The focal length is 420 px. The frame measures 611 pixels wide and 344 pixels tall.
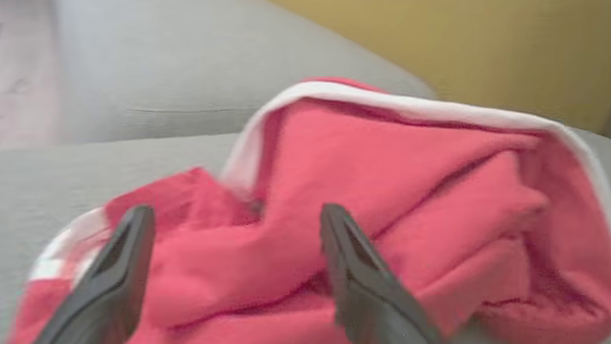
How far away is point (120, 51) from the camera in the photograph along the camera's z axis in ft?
1.891

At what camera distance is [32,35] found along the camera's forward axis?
1.660 m

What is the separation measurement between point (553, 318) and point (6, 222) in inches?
10.32

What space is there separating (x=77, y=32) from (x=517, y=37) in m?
0.734

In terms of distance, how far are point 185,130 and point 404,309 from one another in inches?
17.60

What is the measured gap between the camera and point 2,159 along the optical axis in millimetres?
256

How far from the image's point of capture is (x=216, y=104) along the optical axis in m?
0.513

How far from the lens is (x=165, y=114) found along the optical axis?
0.481m

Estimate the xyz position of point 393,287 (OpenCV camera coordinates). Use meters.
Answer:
(0.016, 0.021, 0.080)

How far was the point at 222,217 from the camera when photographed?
0.210 meters

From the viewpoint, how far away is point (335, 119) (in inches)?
7.43

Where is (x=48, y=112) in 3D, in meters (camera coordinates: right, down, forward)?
(-0.729, -0.172, 1.097)

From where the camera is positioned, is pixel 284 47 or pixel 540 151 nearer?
pixel 540 151

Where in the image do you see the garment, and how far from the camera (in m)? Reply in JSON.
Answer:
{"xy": [418, 251], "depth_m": 0.146}

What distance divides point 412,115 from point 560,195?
0.238 ft

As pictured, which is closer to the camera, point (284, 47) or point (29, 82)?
point (284, 47)

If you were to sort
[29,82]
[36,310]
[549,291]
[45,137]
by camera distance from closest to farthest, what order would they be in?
1. [36,310]
2. [549,291]
3. [45,137]
4. [29,82]

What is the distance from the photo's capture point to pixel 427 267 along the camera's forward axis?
0.465ft
